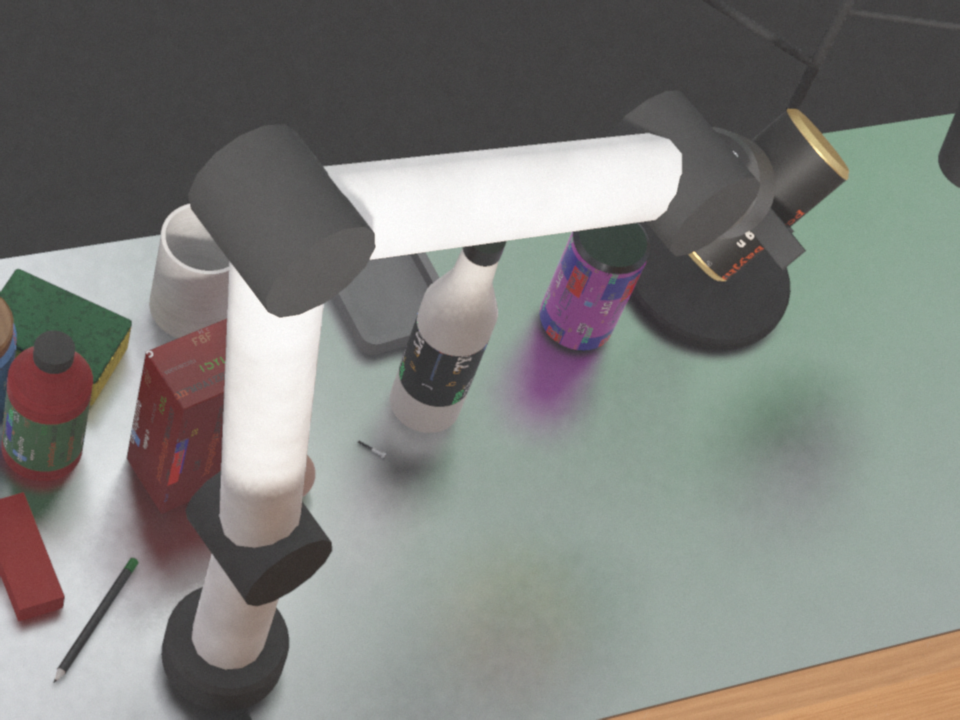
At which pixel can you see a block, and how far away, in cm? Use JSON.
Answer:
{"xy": [26, 562], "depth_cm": 170.0}

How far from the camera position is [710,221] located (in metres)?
1.414

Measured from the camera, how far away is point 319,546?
1.535 metres

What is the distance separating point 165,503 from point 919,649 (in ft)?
2.322

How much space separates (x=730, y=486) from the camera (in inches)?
74.91

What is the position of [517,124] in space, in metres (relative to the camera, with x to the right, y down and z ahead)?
(0.052, -0.328, 3.167)

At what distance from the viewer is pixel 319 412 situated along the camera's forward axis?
1853mm

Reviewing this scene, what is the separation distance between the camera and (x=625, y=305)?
6.304 ft

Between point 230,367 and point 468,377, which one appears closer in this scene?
point 230,367

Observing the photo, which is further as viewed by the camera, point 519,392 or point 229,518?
point 519,392

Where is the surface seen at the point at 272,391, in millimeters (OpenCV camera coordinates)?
(-121, 18, 1328)

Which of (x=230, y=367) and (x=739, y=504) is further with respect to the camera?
(x=739, y=504)

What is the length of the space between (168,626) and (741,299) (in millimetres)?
613

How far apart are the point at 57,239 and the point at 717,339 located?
119.1 centimetres

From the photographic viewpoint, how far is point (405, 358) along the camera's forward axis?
5.970 feet

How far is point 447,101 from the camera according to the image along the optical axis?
316.2 cm

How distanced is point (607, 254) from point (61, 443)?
0.466 metres

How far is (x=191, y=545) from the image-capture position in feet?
5.773

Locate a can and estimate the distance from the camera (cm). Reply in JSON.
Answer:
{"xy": [593, 284], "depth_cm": 186.4}
